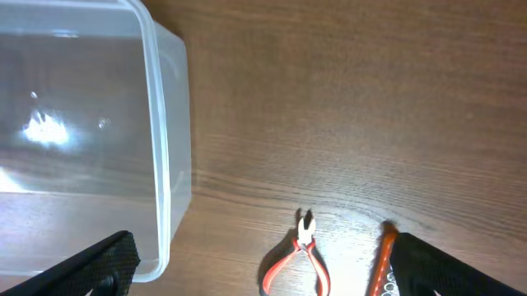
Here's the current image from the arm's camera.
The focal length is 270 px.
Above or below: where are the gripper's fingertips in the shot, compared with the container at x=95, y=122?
below
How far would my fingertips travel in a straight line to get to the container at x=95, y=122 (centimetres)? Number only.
23.9
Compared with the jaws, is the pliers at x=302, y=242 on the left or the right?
right
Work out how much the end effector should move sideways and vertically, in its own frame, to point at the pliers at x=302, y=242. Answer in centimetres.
right 4.2 and down 13.6
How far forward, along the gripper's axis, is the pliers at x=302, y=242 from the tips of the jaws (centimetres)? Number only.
14.1
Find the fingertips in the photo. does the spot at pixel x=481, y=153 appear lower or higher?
higher
